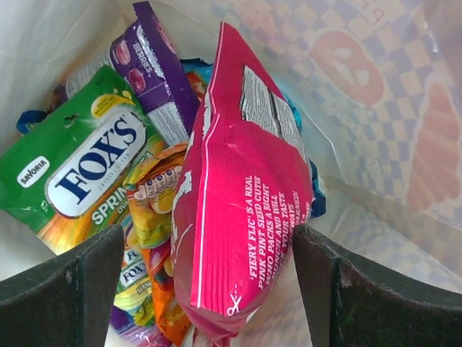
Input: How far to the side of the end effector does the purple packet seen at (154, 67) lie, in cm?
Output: Left 3.7cm.
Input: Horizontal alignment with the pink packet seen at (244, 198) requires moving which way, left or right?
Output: Right.
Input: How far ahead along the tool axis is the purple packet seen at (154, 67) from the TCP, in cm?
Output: 13.0cm.
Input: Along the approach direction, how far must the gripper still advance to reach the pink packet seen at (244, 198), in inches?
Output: 0.2in.
